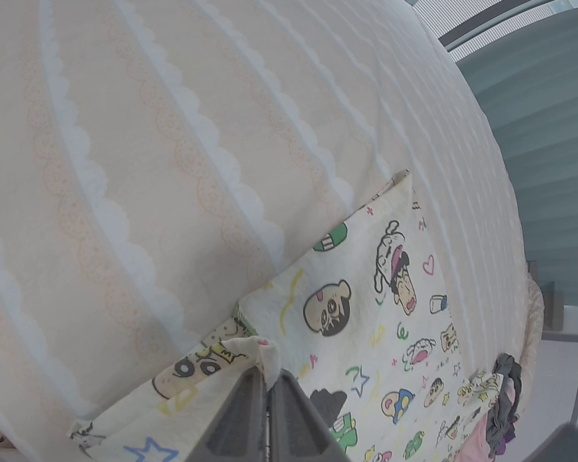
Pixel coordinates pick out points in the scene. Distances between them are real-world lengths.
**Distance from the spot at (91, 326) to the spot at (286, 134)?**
18.3 centimeters

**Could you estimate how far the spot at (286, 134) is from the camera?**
16.6 centimeters

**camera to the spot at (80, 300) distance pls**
8.2 centimeters

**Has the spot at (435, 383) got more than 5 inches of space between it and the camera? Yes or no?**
yes

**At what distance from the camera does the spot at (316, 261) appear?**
15.0 centimeters

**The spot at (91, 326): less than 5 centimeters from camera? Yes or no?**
no

